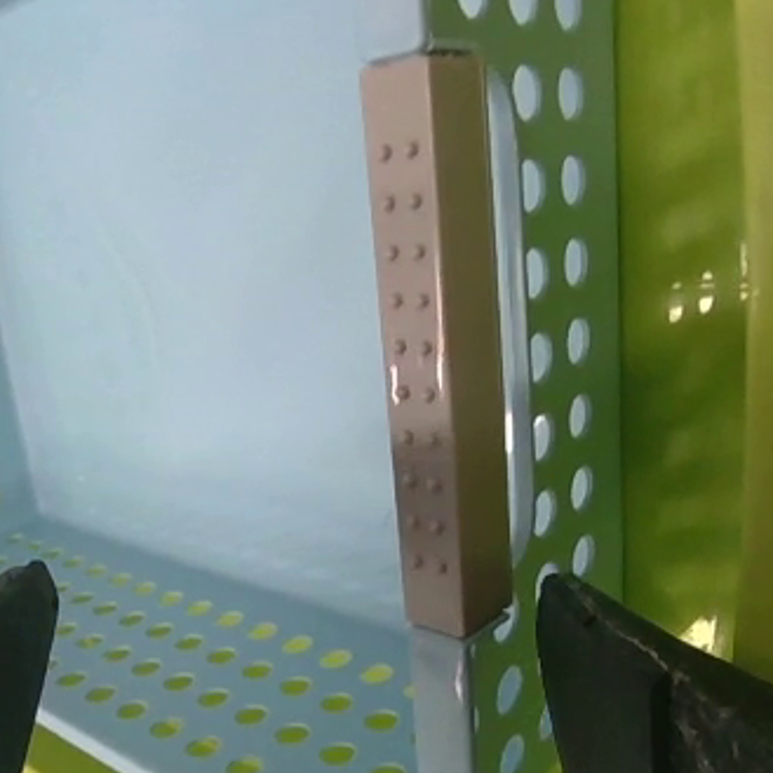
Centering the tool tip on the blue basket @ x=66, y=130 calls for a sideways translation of 8cm left.
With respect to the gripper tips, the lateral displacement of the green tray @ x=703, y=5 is 7cm right.
